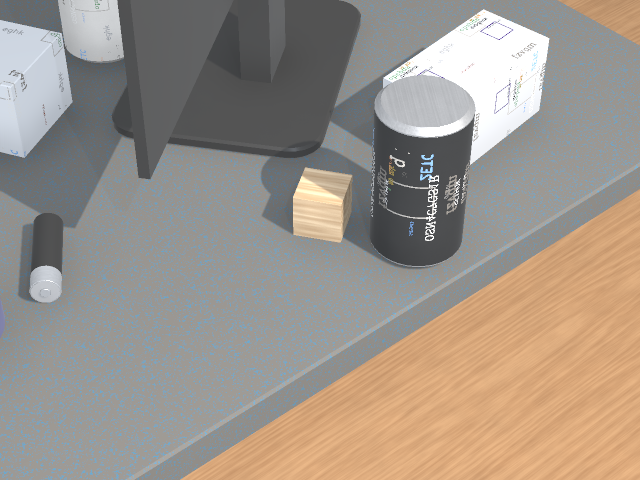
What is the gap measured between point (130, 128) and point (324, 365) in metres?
0.278

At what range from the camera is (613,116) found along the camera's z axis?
1.030 meters

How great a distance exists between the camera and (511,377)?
1.908 meters

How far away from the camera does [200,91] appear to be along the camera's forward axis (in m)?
1.038

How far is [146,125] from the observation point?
2.652 ft

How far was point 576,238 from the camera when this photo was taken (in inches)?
84.07

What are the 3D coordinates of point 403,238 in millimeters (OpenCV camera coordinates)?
(57, -1, 879)

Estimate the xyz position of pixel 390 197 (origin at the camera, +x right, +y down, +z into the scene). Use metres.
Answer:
(0.047, -0.028, 0.862)

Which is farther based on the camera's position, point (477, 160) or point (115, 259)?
point (477, 160)

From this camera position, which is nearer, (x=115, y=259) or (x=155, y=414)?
(x=155, y=414)

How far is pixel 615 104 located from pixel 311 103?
0.809 ft

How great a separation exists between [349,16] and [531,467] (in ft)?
2.883

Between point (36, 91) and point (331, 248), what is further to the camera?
point (36, 91)

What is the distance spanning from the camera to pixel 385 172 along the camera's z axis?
852mm

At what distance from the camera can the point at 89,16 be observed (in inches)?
41.22

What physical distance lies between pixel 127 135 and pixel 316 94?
0.507ft

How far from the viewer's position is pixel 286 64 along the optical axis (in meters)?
1.066
